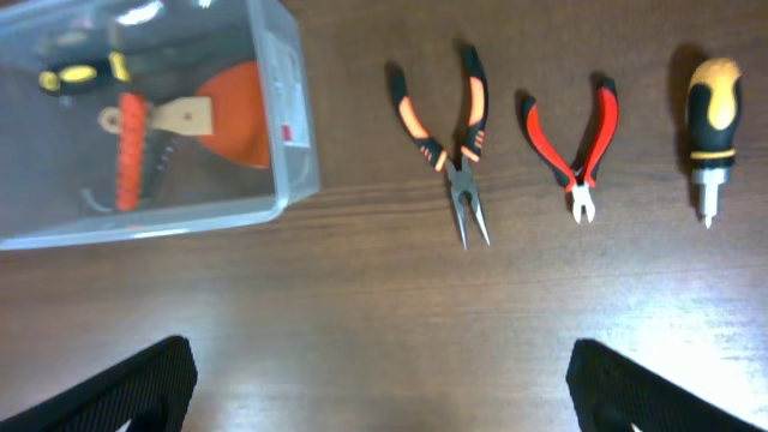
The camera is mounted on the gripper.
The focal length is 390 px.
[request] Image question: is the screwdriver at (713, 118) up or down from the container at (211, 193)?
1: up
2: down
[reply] 1
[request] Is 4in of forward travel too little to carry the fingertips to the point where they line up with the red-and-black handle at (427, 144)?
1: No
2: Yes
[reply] 2
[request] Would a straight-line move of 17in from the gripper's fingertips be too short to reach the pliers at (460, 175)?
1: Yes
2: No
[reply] 2
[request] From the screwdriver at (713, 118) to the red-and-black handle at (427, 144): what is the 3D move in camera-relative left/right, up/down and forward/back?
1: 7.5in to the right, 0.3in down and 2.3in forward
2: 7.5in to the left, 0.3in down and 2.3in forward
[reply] 2
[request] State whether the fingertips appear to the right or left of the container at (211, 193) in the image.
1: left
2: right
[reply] 2
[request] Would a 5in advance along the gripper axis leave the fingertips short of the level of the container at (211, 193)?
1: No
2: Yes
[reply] 2
